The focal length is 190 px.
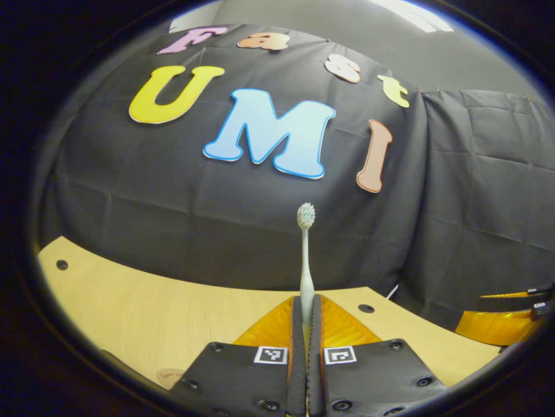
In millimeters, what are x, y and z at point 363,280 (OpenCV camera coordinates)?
(375, 371, 708)

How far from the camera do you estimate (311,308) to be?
112 mm

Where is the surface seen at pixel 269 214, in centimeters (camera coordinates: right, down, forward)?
(-2.8, 2.0, 60.1)

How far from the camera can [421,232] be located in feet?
2.28

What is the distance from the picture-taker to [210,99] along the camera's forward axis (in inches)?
21.24

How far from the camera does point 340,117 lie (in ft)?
2.06

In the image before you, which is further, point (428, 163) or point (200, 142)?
point (428, 163)

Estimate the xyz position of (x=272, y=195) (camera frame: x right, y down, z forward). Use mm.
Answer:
(-17, -48, 601)

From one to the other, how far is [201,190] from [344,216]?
1.691 feet

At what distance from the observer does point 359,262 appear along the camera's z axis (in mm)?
696

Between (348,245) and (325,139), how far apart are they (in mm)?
469

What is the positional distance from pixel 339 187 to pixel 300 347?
640 millimetres

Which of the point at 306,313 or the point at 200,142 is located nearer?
the point at 306,313

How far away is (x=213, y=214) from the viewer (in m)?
0.57

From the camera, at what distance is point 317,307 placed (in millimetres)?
103

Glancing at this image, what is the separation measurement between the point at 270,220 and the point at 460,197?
33.34 inches

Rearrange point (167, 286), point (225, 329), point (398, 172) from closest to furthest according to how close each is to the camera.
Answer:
point (225, 329) < point (167, 286) < point (398, 172)

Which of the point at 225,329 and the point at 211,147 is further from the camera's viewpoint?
the point at 211,147

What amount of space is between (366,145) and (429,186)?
0.44m

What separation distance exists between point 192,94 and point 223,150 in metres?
0.32

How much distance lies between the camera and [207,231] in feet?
1.85

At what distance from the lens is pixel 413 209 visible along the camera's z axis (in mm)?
714

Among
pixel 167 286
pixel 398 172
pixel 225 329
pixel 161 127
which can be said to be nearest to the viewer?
pixel 225 329
